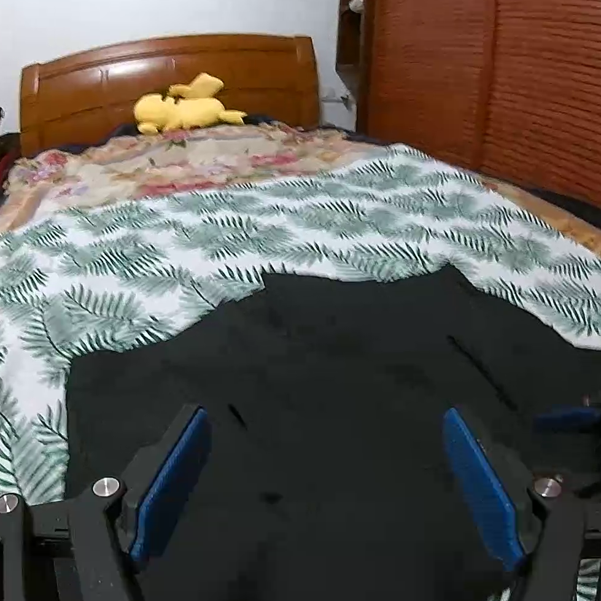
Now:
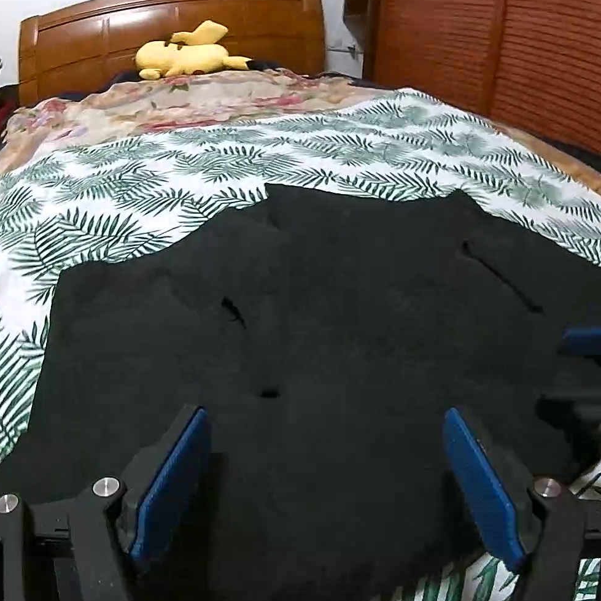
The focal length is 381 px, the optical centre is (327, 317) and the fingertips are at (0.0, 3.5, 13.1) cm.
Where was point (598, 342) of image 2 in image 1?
[566, 421]
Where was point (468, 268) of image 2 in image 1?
[454, 364]
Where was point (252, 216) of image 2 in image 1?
[249, 307]
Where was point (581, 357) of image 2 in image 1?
[557, 439]
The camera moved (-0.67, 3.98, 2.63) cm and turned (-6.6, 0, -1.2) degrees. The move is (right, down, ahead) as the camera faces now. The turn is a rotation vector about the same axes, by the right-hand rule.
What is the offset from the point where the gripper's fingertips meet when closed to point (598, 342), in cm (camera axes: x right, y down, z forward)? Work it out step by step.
Match in image 1: (566, 421)
Lens distortion: too large to triangulate
Depth ≈ 21.3 cm
Right of the camera ≈ 18.7 cm
Down from the camera ≈ 1.7 cm
Offset = (right, down, depth) − fingertips = (18.7, 1.7, 21.3) − (0.0, 3.5, 13.1) = (18.7, -1.8, 8.2) cm
Would closing now pinch that exact spot? no
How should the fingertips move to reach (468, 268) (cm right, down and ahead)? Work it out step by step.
Match in image 1: (454, 364)
Lens distortion: too large to triangulate
Depth ≈ 29.6 cm
Right of the camera ≈ 11.6 cm
Down from the camera ≈ -4.0 cm
Offset = (right, down, depth) − fingertips = (11.6, -4.0, 29.6) − (0.0, 3.5, 13.1) = (11.6, -7.5, 16.5) cm
Would closing now pinch that exact spot? no
